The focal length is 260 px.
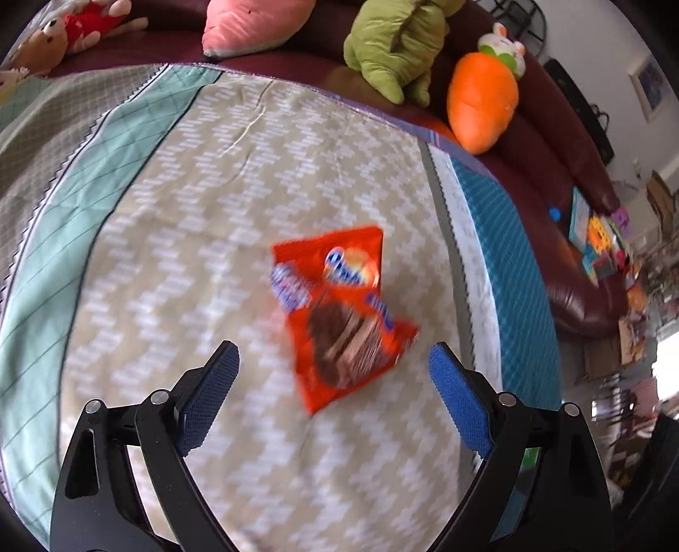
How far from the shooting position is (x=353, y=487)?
0.390ft

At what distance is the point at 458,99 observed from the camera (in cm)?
54.6

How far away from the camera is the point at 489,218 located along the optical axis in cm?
31.1

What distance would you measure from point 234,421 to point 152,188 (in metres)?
0.161

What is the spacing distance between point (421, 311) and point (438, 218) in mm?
117

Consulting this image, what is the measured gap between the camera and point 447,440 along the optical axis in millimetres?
155

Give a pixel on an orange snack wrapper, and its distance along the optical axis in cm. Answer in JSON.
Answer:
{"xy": [339, 314], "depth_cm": 11.4}

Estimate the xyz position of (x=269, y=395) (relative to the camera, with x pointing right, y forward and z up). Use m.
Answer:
(-0.034, 0.127, -0.064)

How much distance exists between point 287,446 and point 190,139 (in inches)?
9.33

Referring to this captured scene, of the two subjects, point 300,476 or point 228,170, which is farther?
point 228,170

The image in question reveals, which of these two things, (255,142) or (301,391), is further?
(255,142)

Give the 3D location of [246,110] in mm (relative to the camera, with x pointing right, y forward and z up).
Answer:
(-87, 213, 166)

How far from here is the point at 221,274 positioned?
0.474ft

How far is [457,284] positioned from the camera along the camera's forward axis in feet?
0.734

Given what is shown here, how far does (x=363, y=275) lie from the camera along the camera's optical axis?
5.39 inches

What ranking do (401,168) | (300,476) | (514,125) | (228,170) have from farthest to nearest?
(514,125)
(401,168)
(228,170)
(300,476)

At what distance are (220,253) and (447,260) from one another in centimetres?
19.5

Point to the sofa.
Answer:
(564, 178)

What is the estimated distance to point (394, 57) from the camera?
1.341 feet
